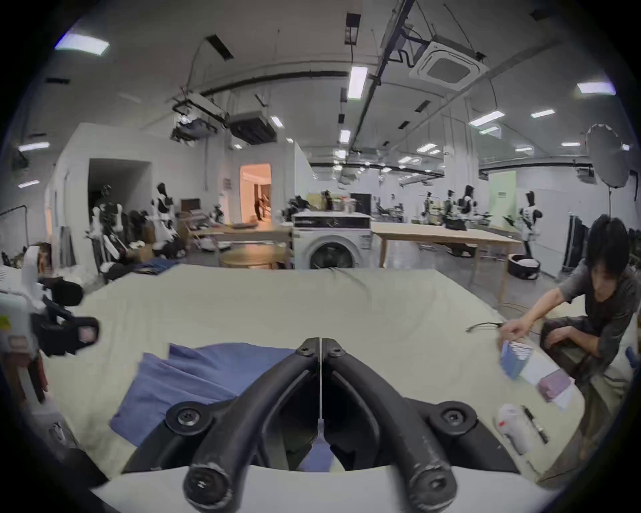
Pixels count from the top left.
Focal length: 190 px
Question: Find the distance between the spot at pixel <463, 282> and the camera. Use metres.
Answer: About 2.154 m.

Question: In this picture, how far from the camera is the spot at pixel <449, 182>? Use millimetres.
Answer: I'd say 5118 mm.

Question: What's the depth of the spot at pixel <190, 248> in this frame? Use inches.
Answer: Estimated at 154.5 in.

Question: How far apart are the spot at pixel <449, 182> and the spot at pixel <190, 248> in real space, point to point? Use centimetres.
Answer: Close to 795.7 cm.

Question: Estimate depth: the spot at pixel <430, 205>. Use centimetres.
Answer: Around 550.4 cm.

